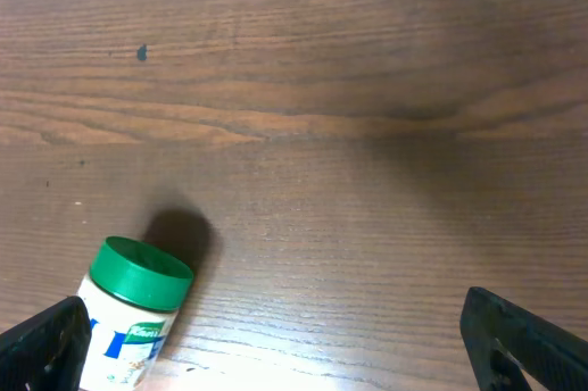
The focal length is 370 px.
### Could you work out how far sideways the hand needs to shift to line up with the green lid at (143, 276)?
7.7 cm left

### How far to go forward till I'm level with the green lid at (143, 276)?
11.2 cm

